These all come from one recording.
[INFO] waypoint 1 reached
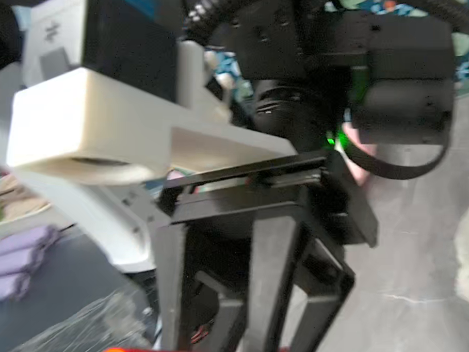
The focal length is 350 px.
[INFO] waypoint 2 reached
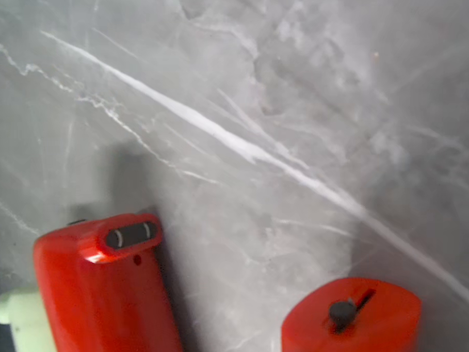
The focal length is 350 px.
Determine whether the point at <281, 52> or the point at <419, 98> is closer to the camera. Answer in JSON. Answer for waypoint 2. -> {"estimate": "point at <419, 98>"}
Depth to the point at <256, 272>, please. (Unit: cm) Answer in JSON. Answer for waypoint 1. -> {"estimate_cm": 13.5}
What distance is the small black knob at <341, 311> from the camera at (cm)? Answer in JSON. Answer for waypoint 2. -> {"estimate_cm": 7.3}
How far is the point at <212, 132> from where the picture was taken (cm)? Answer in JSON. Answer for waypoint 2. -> {"estimate_cm": 12.9}
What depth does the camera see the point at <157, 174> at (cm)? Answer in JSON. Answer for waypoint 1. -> {"estimate_cm": 11.4}
